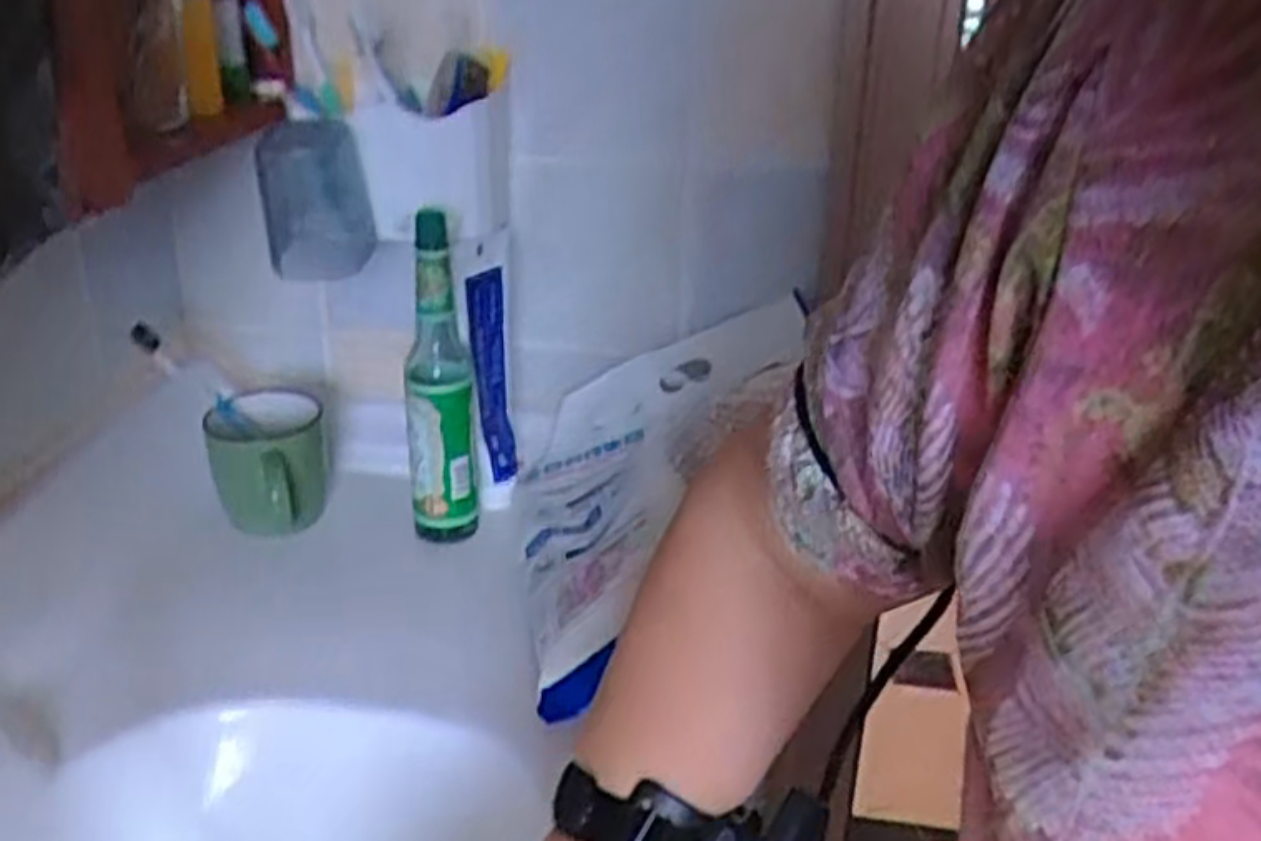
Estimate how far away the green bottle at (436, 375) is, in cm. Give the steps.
Opposite edges: (432, 207), (447, 542)
True size ≈ 23.5 cm
Size in the image = √((447 - 432)² + (542 - 207)²) = 335 px
Focal length ≈ 1080 px
Distance = focal length · true size / size in the image = 1080 · 23.5 / 335 = 75.8 cm
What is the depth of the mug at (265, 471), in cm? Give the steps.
Opposite edges: (265, 387), (265, 536)
True size ≈ 11.0 cm
Size in the image = 536 - 387 = 149 px
Distance = focal length · true size / size in the image = 1080 · 11.0 / 149 = 79.7 cm
